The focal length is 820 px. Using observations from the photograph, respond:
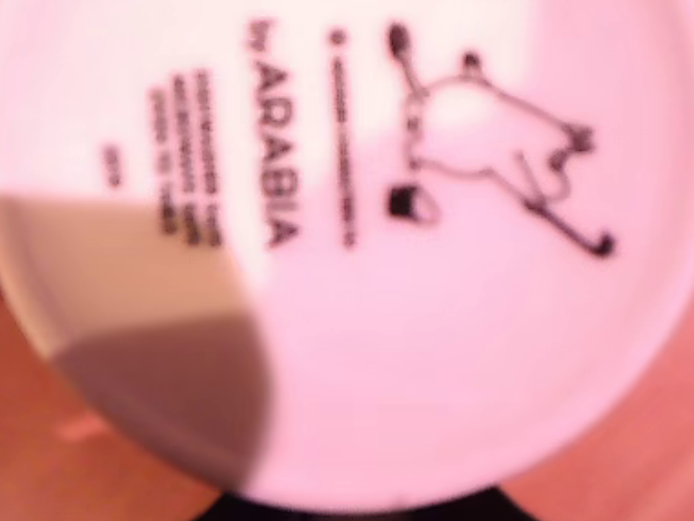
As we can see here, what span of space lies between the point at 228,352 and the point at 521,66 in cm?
4.0

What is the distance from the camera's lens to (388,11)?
0.261 feet

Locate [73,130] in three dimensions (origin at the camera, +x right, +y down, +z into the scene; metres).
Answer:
(-0.026, -0.012, 0.077)

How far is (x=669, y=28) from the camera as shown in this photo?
79 millimetres

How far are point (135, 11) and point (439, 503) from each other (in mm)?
63

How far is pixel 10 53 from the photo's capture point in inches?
3.01

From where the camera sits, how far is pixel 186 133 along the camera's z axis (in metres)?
0.079

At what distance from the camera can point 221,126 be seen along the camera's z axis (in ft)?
0.261

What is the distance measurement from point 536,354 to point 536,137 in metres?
0.021

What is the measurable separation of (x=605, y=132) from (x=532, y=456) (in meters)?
0.032

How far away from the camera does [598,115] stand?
80 millimetres

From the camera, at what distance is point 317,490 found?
0.077 m

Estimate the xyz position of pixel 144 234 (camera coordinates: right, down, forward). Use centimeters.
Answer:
(-1.9, -0.3, 7.9)

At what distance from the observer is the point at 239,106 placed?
79 millimetres

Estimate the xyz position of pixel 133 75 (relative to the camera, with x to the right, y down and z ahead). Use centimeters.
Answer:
(-2.0, -1.8, 7.8)

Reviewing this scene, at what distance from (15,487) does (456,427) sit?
14.3 centimetres

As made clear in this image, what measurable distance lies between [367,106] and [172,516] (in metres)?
0.139

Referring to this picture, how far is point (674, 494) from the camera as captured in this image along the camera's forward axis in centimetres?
20.0
